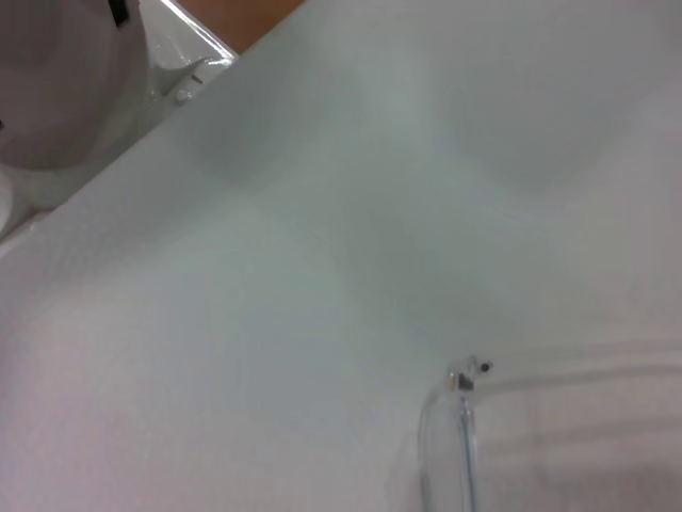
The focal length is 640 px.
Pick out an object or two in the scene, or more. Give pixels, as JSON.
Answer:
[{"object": "clear glasses", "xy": [459, 380]}]

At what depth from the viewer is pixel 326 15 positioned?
263 millimetres

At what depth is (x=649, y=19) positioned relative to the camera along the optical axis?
26.8cm

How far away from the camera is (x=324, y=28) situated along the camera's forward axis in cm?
26.3

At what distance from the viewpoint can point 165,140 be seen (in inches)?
10.00
